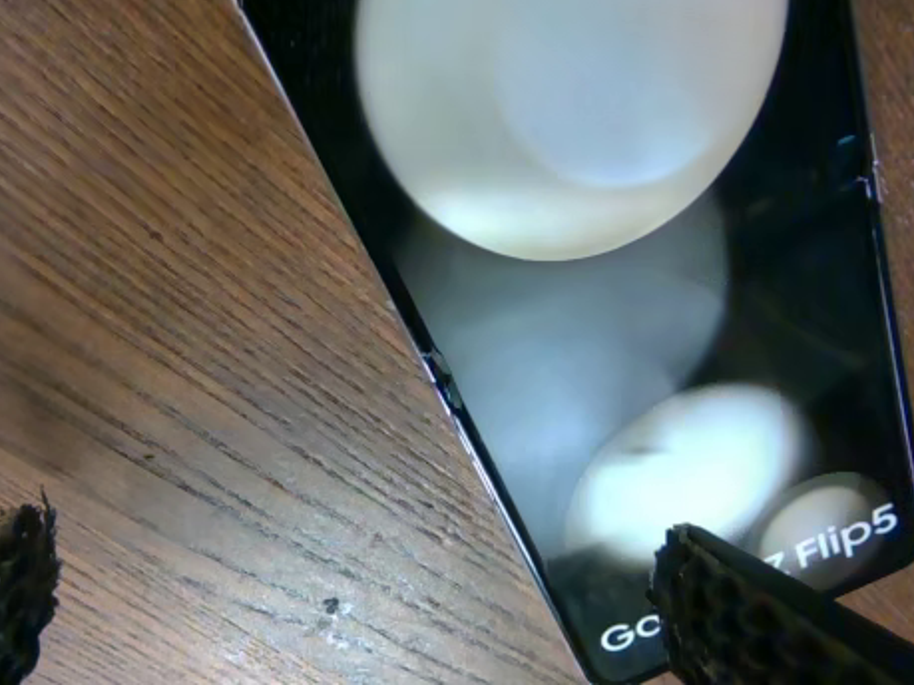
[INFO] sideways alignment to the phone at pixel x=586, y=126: Right: 3 cm
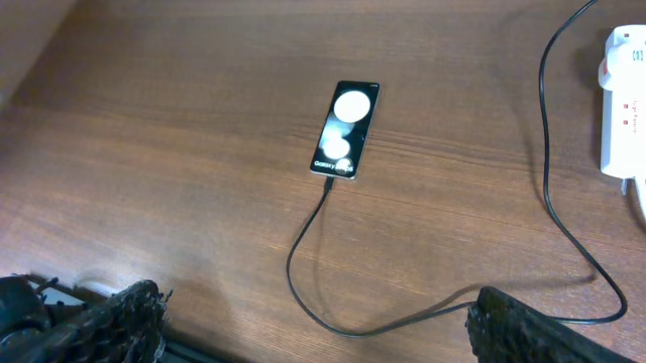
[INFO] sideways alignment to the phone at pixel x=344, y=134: Right: 3 cm
